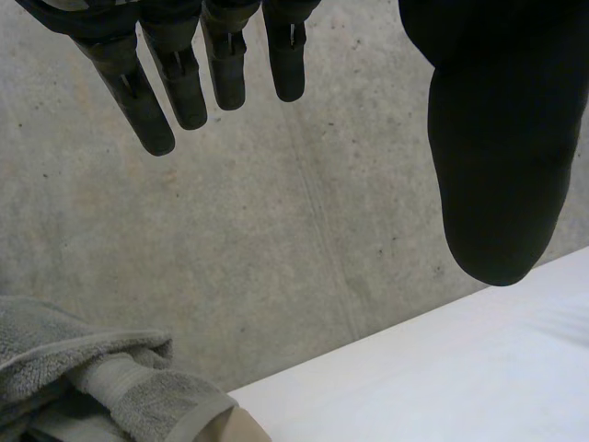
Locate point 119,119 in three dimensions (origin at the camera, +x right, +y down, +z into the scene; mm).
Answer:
(-312, -186, 636)

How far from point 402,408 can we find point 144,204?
1.714 ft

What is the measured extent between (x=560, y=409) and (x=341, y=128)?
0.55 meters

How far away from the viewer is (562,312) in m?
0.57

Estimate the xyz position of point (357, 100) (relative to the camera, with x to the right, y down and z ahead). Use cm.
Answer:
(12.6, -24.9, 72.8)

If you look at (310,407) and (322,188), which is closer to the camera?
(310,407)

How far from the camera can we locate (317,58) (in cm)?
71.3

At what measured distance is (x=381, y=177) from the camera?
2.413 feet

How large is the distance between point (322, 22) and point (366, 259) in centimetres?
48.1

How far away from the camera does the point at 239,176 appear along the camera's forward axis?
26.70 inches

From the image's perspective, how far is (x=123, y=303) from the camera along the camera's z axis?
2.078 feet

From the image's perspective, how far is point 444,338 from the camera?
2.002ft

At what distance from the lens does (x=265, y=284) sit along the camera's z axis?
684 millimetres

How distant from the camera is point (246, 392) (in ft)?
2.10

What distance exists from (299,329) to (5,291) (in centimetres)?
50.7

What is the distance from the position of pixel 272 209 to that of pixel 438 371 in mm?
387

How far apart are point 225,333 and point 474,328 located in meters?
0.44

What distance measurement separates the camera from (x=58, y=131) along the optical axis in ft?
2.02

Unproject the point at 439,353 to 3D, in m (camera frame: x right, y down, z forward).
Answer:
(0.227, 0.203, 0.566)

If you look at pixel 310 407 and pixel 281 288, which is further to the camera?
pixel 281 288

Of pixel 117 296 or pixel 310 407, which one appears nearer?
pixel 310 407
